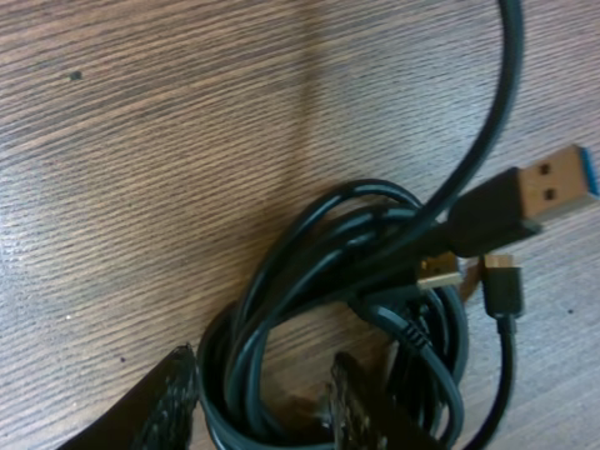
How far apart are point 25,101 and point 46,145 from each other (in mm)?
14

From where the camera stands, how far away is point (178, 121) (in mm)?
136

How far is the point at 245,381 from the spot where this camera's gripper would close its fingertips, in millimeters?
47

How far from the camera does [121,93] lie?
12.9 cm

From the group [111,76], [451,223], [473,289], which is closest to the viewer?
[451,223]

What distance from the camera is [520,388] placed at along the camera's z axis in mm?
213

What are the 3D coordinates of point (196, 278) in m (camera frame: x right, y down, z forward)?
(-0.038, 0.020, 0.147)

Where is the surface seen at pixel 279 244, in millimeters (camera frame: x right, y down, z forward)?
(-8, 7, 147)

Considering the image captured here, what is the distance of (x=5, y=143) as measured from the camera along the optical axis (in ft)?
0.393

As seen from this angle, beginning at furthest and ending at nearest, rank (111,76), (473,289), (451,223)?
(473,289) > (111,76) > (451,223)

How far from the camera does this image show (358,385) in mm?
76

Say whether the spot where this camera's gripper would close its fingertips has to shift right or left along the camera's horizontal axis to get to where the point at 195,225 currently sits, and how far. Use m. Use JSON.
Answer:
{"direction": "left", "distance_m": 0.029}

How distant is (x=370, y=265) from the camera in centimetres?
13.3

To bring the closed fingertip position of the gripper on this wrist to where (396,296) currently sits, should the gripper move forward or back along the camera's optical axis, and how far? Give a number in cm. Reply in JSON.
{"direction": "forward", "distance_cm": 4.2}

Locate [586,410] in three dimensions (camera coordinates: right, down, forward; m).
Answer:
(0.157, 0.102, 0.234)

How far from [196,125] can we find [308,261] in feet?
0.199

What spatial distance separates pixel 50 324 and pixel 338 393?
0.104 metres

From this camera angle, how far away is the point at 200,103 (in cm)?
13.8

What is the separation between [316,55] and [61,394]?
0.503 ft

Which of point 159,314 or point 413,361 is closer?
point 159,314

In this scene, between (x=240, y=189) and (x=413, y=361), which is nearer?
(x=240, y=189)

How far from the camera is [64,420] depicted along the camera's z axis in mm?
139

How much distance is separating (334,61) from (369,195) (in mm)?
53

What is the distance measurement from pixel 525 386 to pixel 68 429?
0.213 m

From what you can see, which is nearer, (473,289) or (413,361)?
(413,361)

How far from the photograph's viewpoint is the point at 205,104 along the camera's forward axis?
13.9 centimetres

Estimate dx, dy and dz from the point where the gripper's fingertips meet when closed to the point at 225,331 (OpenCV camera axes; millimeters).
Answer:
(-19, 5, 51)
